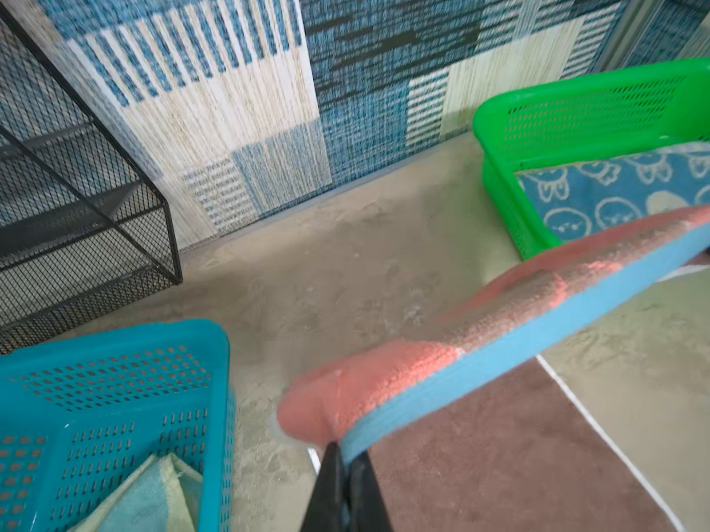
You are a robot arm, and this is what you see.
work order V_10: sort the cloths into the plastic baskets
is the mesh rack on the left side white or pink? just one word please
black
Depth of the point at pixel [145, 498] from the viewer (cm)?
25.8 cm
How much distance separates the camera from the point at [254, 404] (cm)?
32.5 cm
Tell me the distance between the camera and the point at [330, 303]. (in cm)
37.7 cm
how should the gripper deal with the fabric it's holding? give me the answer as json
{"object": "held fabric", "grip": "pinch the edge firmly", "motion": "move slowly and keep it from snagging", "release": "lower it to the surface before letting go"}
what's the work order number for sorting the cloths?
the work order number is V_10.
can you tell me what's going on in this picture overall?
a gripper is holding a piece of fabric by its edge, stretched out above a flat surface. there are plastic baskets with cloth in them on either side, and a black mesh rack stands near a patterned woven backdrop.
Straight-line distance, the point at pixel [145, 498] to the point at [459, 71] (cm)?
60.7 cm
